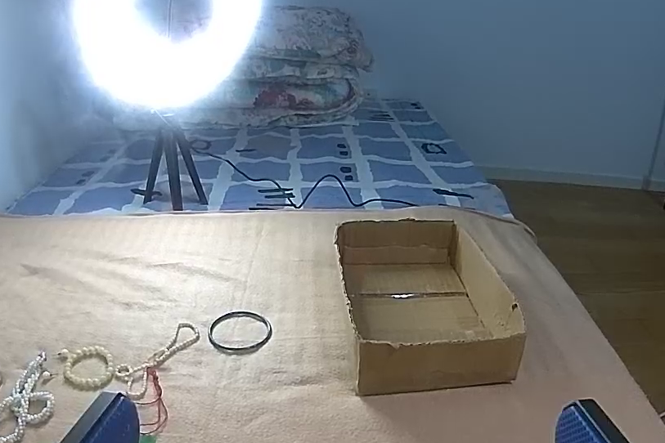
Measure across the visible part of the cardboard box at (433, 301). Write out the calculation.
True size ≈ 18.7 cm
Edges: (349, 309), (511, 294)
Size in the image = √((511 - 349)² + (309 - 294)²) = 163 px
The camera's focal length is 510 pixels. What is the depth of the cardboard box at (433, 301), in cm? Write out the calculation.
Distance from the camera = focal length × true size / size in the image = 510 × 18.7 / 163 = 58.5 cm
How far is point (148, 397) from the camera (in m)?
0.447
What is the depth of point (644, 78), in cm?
182.0
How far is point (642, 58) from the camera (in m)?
1.775
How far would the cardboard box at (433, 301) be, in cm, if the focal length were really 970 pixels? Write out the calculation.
Distance from the camera = focal length × true size / size in the image = 970 × 18.7 / 163 = 111.3 cm
